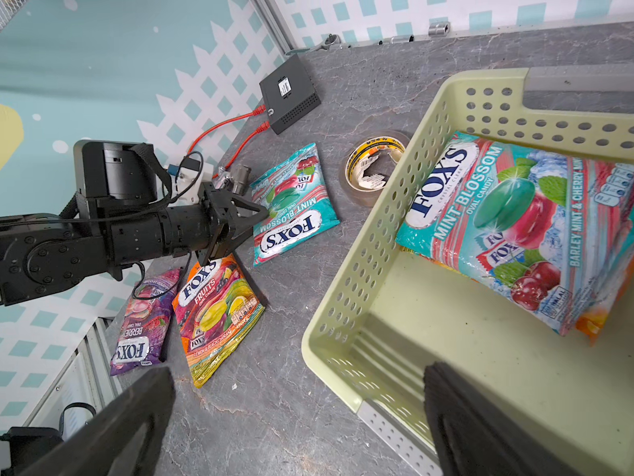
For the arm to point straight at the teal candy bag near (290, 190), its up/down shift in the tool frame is 3.9 centimetres down.
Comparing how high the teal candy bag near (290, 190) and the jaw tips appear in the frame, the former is higher.
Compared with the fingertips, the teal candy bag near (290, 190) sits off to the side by 1.2 centimetres to the left.
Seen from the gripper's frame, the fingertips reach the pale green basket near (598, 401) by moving 21.1 centimetres to the right, 9.5 centimetres down and 6.0 centimetres forward.
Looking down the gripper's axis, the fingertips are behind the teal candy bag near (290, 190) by 33.3 centimetres.
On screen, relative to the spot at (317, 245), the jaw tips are lower.
